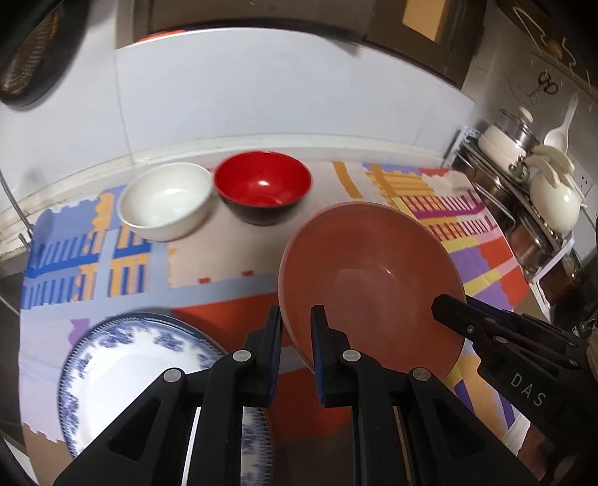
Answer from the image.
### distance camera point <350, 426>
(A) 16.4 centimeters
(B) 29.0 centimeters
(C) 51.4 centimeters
A

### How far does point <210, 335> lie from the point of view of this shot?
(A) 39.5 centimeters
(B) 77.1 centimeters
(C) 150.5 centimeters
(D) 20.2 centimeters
D

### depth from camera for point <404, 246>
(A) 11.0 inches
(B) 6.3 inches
B

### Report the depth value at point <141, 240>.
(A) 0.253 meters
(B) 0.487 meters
A

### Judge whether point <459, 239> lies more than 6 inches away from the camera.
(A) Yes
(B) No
A

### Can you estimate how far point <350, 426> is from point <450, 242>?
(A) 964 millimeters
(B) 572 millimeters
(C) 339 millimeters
C

